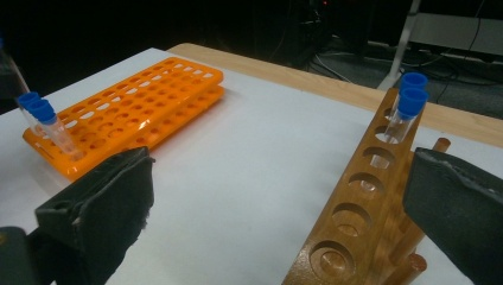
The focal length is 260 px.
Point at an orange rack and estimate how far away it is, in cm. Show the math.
Location: (126, 118)
Edges: (46, 159), (220, 72)
Apparent span = √((220 - 46)² + (159 - 72)²) = 195 px
Real span ≈ 24.1 cm
Depth = focal length · real span / apparent span = 260 · 24.1 / 195 = 32.1 cm
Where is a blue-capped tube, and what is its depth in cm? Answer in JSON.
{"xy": [40, 109], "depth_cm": 22.1}
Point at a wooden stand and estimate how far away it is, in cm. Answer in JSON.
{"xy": [363, 235], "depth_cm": 14.7}
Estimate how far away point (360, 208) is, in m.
0.160
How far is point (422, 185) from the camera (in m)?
0.078
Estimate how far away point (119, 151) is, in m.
0.291
